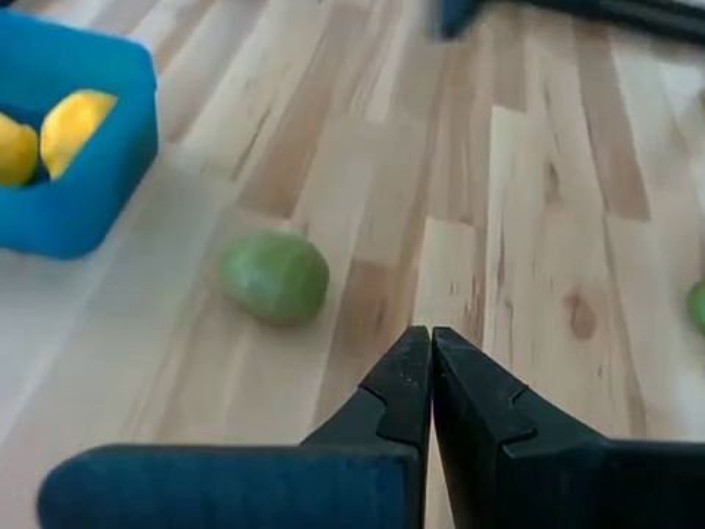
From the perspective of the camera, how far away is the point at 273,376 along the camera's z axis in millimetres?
256

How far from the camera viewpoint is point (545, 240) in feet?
1.078

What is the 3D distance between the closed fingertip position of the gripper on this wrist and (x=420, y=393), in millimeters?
38

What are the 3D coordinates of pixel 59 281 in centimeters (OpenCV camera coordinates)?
(-16.2, 0.9, 27.6)

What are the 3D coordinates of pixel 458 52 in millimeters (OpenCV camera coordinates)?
(103, -205, 452)

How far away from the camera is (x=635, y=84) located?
1.497 ft

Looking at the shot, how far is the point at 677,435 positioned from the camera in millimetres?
256

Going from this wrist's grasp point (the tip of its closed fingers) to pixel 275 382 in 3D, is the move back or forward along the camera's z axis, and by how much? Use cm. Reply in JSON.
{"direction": "forward", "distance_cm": 14.6}

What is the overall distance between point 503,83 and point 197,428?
14.99 inches

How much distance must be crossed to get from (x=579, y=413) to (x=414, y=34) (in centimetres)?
37.5

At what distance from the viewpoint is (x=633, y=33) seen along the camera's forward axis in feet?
1.692

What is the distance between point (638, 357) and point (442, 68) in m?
0.298

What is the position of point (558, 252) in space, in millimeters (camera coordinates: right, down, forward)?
(145, -9, 324)

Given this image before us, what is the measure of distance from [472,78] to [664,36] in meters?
0.278

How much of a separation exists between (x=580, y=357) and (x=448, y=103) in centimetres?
23.9

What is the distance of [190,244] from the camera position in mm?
297

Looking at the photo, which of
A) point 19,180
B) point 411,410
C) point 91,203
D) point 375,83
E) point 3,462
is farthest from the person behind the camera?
point 375,83

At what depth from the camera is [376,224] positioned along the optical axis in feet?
1.054

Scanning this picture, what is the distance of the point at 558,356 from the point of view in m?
0.278

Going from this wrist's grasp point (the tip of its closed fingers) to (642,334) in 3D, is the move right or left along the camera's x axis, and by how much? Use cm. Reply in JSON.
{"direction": "right", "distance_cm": 16.9}

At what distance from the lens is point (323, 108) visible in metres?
0.384

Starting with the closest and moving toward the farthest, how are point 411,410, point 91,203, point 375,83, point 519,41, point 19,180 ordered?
point 411,410 → point 91,203 → point 19,180 → point 375,83 → point 519,41

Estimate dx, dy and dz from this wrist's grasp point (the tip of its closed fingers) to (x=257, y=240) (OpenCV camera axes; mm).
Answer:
(-69, -33, 151)

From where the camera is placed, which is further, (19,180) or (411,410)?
(19,180)

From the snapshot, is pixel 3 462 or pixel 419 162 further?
pixel 419 162

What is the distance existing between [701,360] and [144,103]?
38.0 centimetres

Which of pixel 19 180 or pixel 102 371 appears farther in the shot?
pixel 19 180
